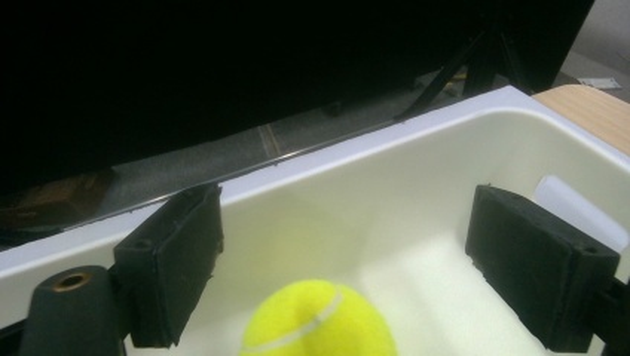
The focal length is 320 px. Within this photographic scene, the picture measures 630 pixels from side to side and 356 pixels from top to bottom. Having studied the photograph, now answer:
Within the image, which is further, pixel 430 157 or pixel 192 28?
pixel 192 28

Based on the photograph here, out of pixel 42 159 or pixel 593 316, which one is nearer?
pixel 593 316

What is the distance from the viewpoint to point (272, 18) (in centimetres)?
93.6

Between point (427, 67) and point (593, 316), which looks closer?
point (593, 316)

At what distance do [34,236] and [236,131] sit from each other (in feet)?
2.56

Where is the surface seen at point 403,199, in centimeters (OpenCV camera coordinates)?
(4.6, 1.1, 16.7)

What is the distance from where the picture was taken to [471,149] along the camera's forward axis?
16.0cm

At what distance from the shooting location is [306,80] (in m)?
1.13

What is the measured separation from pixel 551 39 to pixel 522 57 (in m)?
0.11

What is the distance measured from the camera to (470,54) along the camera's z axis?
123.9 cm

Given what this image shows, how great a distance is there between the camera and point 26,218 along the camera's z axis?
1.10 meters

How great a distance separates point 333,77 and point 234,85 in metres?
0.35

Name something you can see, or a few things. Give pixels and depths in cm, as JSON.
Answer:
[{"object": "shallow cream plastic tray", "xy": [446, 149], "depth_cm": 15.5}, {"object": "fuzzy yellow-green tennis ball", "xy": [320, 318], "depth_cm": 13.0}]

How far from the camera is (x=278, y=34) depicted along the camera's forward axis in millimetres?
978

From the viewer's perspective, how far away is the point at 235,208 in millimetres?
134

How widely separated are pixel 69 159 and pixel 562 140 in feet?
4.20

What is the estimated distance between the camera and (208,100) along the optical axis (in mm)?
1054

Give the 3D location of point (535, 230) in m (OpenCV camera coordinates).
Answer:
(0.050, 0.012, 0.072)
